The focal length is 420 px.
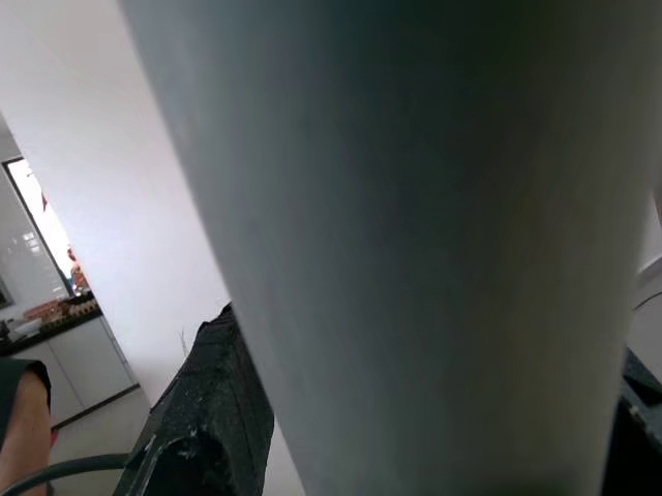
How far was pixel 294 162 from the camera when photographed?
0.163 feet

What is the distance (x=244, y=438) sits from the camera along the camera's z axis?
0.224 feet

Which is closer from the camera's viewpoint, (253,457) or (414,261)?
(414,261)

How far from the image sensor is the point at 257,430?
0.240 feet

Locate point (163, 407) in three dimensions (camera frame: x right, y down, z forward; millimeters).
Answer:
(-25, 25, 64)

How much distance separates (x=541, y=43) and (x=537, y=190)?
16 mm

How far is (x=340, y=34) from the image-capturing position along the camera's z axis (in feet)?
0.148

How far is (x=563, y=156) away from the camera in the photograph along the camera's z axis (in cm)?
4.9

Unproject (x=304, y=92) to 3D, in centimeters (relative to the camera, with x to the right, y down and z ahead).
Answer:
(-0.3, -1.7, 4.7)

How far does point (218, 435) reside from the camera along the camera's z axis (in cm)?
6.0

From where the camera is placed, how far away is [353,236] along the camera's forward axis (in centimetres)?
5.0

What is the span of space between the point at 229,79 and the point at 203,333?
48 mm

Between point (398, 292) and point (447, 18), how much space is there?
0.101 feet

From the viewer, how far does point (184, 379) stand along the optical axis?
6.8 centimetres

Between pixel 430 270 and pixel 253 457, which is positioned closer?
pixel 430 270

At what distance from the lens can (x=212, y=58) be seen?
0.051m

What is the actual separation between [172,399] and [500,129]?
59mm

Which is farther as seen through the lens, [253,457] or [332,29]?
[253,457]

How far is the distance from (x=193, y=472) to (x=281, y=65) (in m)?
0.055

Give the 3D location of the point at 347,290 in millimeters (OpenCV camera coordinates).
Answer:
(2, 6, 53)

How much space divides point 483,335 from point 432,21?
3.7cm
